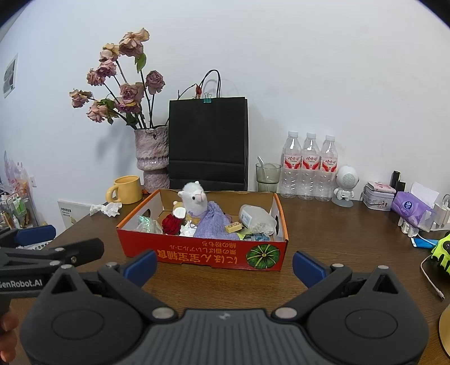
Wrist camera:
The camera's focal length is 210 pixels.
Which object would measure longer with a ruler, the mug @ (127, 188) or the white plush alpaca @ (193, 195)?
The mug
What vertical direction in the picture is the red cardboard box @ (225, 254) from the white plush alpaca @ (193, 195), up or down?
Down
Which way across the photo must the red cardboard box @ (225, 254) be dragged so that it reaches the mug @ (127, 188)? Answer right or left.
Left
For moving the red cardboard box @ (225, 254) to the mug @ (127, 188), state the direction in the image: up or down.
Up
